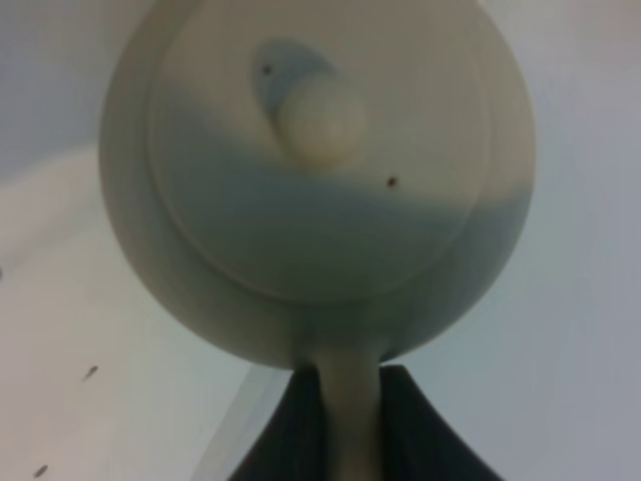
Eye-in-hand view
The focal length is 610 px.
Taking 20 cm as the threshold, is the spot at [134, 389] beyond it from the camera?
Yes
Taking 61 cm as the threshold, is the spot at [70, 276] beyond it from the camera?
No
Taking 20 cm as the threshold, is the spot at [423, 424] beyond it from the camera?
No
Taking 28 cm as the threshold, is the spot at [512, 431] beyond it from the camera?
Yes
